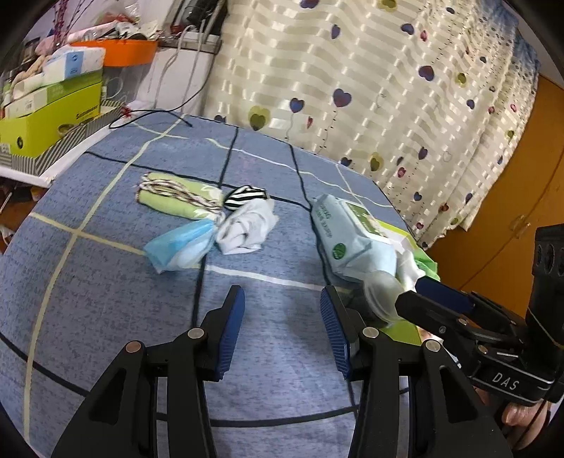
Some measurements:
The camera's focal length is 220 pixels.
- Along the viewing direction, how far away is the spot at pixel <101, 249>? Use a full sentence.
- The camera sees the spot at pixel <101, 249> at a depth of 17.5 cm.
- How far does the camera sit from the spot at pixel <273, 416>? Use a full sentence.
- The z-distance from the camera to the spot at pixel <273, 416> is 14.3 cm.
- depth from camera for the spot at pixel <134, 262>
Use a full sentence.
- In this image, the depth of the spot at pixel <134, 262> is roughly 18.8 cm.
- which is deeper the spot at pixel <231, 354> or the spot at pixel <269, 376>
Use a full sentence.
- Given the spot at pixel <231, 354> and the spot at pixel <269, 376>, the farther one from the lens is the spot at pixel <269, 376>.
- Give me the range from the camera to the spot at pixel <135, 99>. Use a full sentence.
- The z-distance from the camera to the spot at pixel <135, 99> is 50.2 cm.
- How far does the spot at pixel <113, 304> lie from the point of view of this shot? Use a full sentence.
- The z-distance from the camera to the spot at pixel <113, 304> is 15.0 cm.
